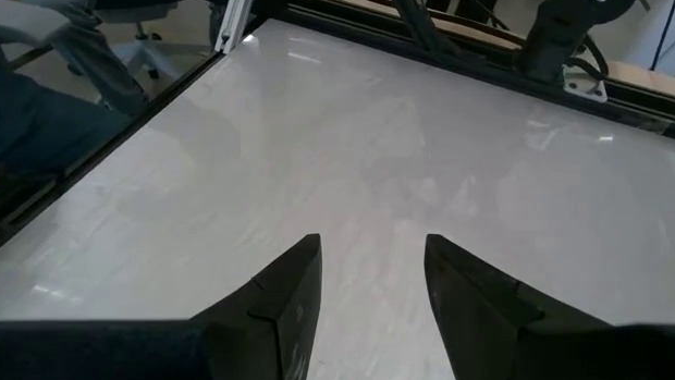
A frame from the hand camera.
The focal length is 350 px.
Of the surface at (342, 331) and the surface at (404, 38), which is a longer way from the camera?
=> surface at (404, 38)
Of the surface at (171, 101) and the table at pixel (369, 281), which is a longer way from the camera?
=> surface at (171, 101)
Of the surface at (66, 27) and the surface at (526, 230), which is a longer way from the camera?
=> surface at (66, 27)
